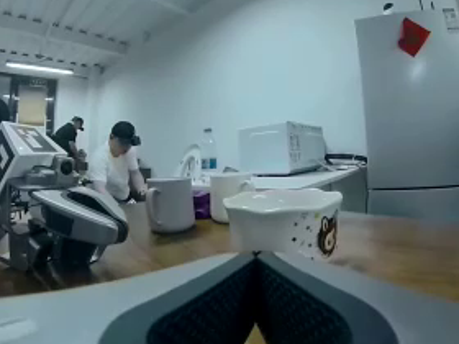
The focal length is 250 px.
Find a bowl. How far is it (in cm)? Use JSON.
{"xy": [284, 218], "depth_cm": 16.1}
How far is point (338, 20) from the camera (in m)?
1.76
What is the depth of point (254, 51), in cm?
220.8
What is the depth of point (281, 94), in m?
2.01
